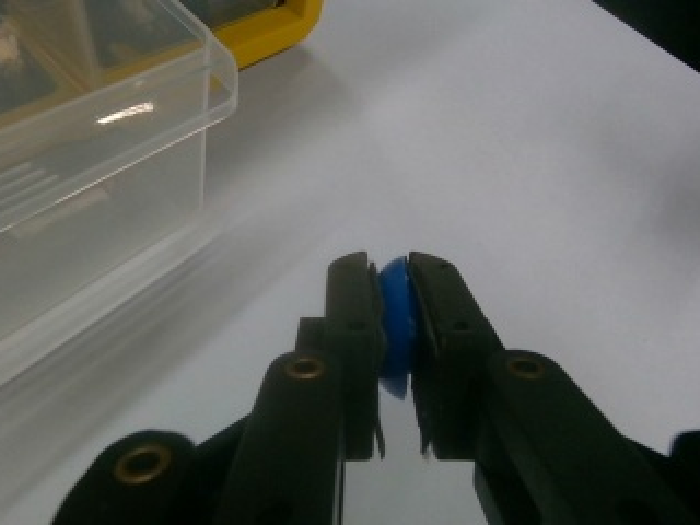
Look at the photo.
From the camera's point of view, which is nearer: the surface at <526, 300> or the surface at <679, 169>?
The surface at <526, 300>.
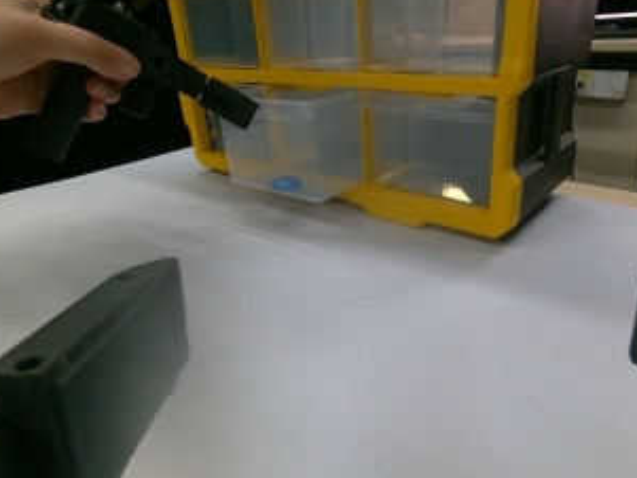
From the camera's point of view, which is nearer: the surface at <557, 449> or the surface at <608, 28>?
The surface at <557, 449>.
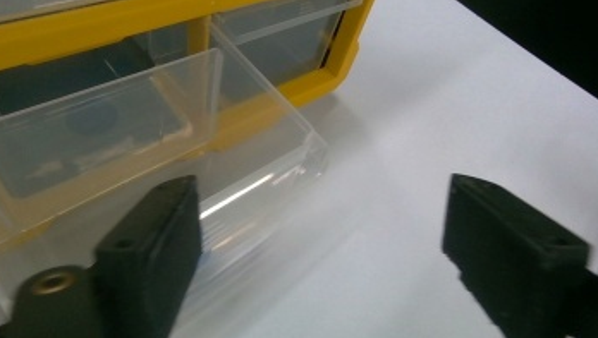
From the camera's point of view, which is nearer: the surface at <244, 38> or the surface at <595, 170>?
The surface at <244, 38>.
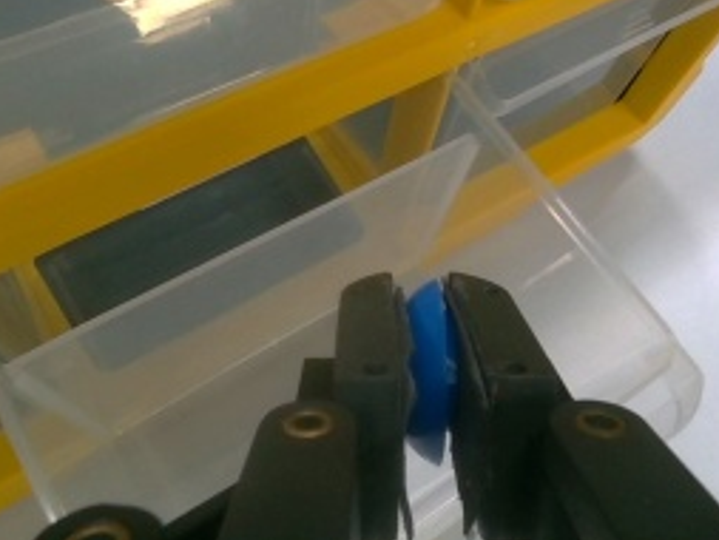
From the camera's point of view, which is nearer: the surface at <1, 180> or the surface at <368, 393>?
The surface at <368, 393>.
